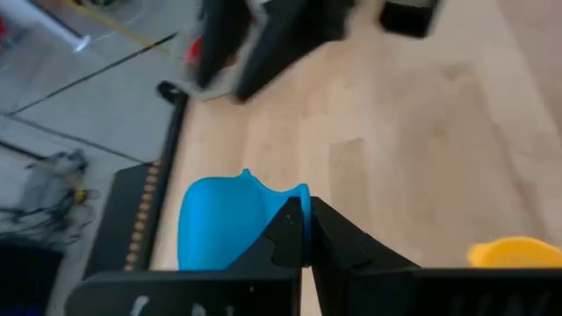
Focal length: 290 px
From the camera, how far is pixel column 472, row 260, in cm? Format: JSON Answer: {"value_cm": 23.6}
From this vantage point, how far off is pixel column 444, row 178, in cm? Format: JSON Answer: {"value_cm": 30.2}
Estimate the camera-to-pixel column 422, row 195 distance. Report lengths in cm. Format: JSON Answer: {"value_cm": 30.5}
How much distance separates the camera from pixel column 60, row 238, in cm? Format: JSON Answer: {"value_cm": 211.6}
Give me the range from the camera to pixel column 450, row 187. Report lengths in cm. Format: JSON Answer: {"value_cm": 29.6}
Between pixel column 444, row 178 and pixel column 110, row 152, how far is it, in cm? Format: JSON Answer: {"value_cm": 253.7}
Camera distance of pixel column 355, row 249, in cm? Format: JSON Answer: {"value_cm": 6.4}
